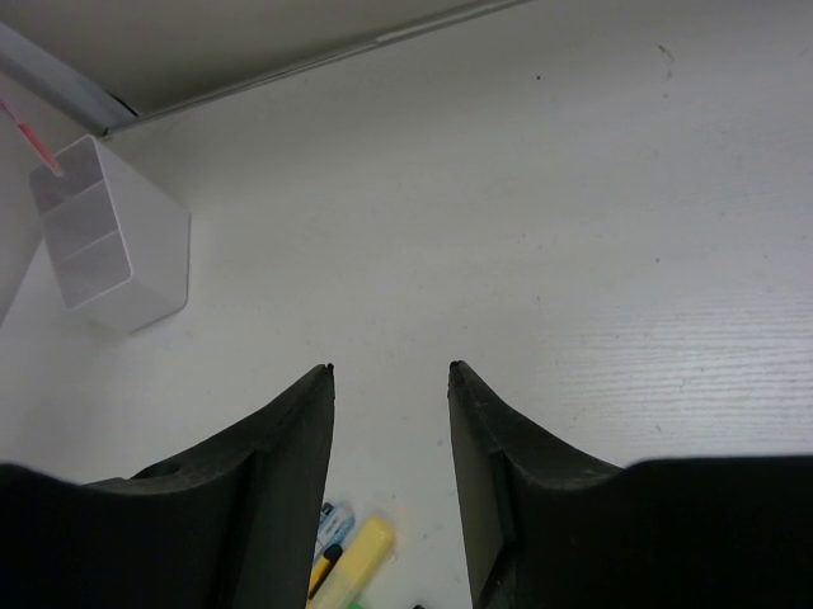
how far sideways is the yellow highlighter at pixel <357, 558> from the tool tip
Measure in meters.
0.030 meters to the left, roughly.
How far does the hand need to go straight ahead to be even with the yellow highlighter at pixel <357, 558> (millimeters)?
I'd say 7 millimeters.
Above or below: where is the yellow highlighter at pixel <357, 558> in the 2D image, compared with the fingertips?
In the 2D image, the yellow highlighter at pixel <357, 558> is below the fingertips.
